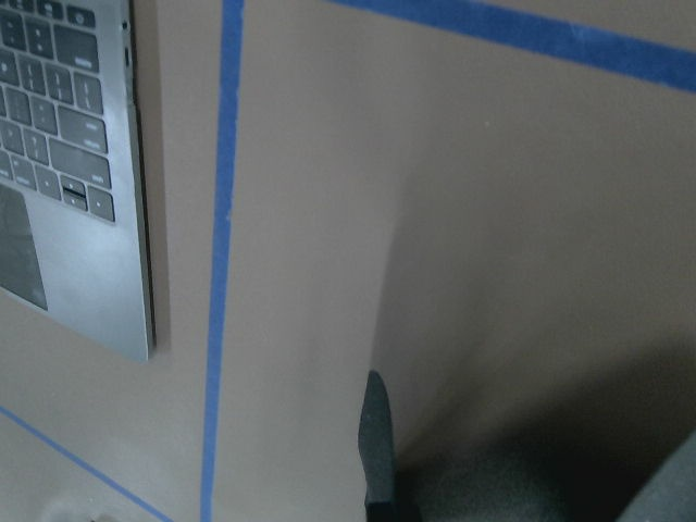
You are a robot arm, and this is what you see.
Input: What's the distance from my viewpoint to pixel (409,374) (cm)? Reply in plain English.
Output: Pixel (409,374) lies at roughly 22.9 centimeters from the camera.
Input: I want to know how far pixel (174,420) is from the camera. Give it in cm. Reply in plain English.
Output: Seen from the camera, pixel (174,420) lies at a depth of 33.4 centimeters.
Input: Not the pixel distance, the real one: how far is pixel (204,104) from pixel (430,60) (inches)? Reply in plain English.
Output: In the real scene, pixel (204,104) and pixel (430,60) are separated by 4.0 inches, point to point.
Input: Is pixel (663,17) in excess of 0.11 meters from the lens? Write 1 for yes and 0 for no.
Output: 1
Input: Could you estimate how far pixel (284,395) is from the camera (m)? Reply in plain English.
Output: From where the picture was taken, pixel (284,395) is about 0.274 meters away.
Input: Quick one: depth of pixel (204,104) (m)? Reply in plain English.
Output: The camera is separated from pixel (204,104) by 0.216 meters.
